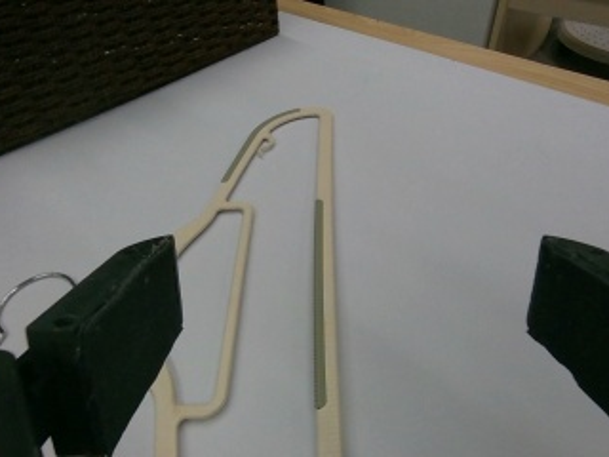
Distance, the point at (69, 395) to the point at (488, 31)? I need it in centimeters. Leave out the unit.
Answer:
161.4
Please tell me the depth of the point at (69, 395) as seen from the camera. I need it in centimeters. Leave out the unit.
Answer:
6.3
Estimate the distance between the camera and the point at (503, 166). I need it in centimeters. Leave out the unit.
Answer:
31.8
Looking at this photo, what's the depth of the point at (488, 31)? I need it in centimeters. Leave out the unit.
Answer:
136.7
Which object, the point at (143, 19) or the point at (309, 290), has more distance to the camera?
Answer:
point at (143, 19)
camera to the point at (436, 438) distance pls
I need it in centimeters. Leave out the unit.
Answer:
18.8
